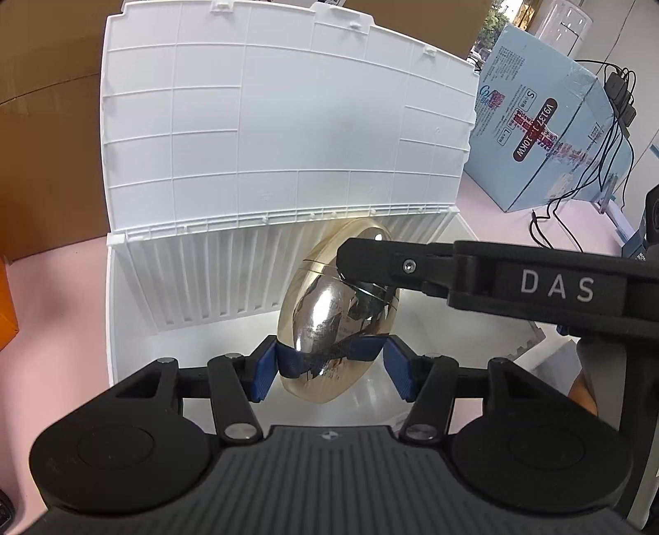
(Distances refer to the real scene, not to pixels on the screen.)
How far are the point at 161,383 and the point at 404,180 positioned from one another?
157 millimetres

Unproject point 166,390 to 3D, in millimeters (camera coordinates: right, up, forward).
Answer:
(-47, -35, 74)

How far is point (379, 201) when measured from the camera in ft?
0.560

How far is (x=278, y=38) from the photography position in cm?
10.1

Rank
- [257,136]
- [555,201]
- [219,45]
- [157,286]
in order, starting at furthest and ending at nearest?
[555,201], [157,286], [257,136], [219,45]

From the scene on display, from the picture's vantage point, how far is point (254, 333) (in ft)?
0.667

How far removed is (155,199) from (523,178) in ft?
1.557

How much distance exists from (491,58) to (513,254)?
19.20 inches

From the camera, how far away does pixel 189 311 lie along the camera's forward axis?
6.91 inches

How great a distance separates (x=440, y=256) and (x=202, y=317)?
15.1 cm

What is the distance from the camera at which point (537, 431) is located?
51mm

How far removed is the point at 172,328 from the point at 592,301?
0.215m

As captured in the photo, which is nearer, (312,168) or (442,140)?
(312,168)

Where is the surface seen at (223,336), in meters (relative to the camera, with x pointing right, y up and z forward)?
(-0.072, -0.045, 0.194)

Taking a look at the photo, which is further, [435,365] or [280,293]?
[280,293]

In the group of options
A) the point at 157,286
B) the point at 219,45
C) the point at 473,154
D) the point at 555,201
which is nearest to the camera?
the point at 219,45

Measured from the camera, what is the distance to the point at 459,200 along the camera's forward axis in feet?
1.332

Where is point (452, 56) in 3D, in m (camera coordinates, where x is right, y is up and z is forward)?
(0.072, 0.124, 0.139)

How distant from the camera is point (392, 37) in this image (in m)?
0.121

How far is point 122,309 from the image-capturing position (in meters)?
0.115

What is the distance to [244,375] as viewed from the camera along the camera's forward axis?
0.326ft

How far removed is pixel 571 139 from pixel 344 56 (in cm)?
44.4

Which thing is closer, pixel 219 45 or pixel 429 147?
pixel 219 45
